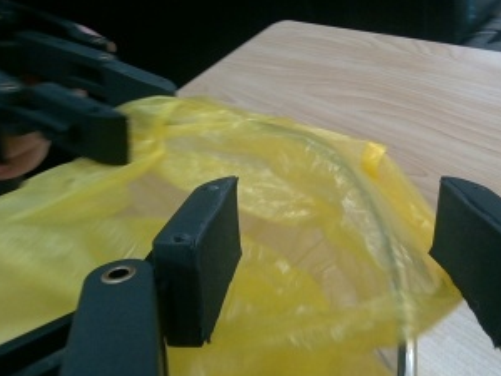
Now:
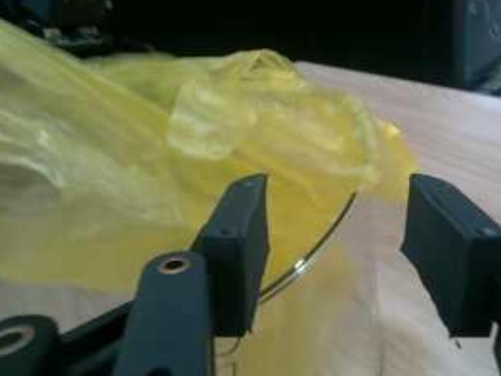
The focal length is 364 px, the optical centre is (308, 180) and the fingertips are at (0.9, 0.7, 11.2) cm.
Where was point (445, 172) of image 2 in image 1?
[451, 150]
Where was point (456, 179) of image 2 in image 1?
[464, 158]
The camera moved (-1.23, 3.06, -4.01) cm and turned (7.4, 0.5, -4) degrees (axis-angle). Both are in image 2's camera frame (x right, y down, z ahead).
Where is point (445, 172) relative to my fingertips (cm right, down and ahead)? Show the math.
Same point in image 1: (451, 150)
Lens distortion: small
Corrected for the turn = (451, 150) rotated by (-7.4, -0.5, 4) degrees = (447, 207)
Parallax in y = 207 - 172 = 35 px
Pixels from centre = 207 - 180 = 27 px
Depth = (focal length · move down - pixels from centre · move ahead) / parallax = (364 · 3.06 - 27 · (-4.01)) / 35 = (1113.84 - (-108.27)) / 35 = 1222.11 / 35 = 34.9 cm
Right of the camera = (x - centre x) · depth / focal length = (445 - 308) · 34.9 / 364 = 13.1 cm
Down from the camera = (y - centre y) · depth / focal length = (172 - 180) · 34.9 / 364 = -0.8 cm
From the fingertips = (right, down, depth) - fingertips = (13.1, -0.8, 34.9) - (0.9, 0.7, 11.2) = (12.2, -1.5, 23.7) cm
Is that point where the fingertips would close? no
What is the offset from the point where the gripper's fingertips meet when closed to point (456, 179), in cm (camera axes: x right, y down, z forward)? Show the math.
Same point in image 1: (464, 158)
Lens distortion: small
Corrected for the turn = (464, 158) rotated by (-7.4, -0.5, 4) degrees = (460, 216)
Parallax in y = 216 - 179 = 37 px
Pixels from centre = 216 - 180 = 36 px
Depth = (focal length · move down - pixels from centre · move ahead) / parallax = (364 · 3.06 - 36 · (-4.01)) / 37 = (1113.84 - (-144.36)) / 37 = 1258.2 / 37 = 34.0 cm
Right of the camera ≈ 14.0 cm
Down from the camera ≈ 0.0 cm
From the fingertips = (right, down, depth) - fingertips = (14.0, 0.0, 34.0) - (0.9, 0.7, 11.2) = (13.1, -0.7, 22.8) cm
Is that point where the fingertips would close? no
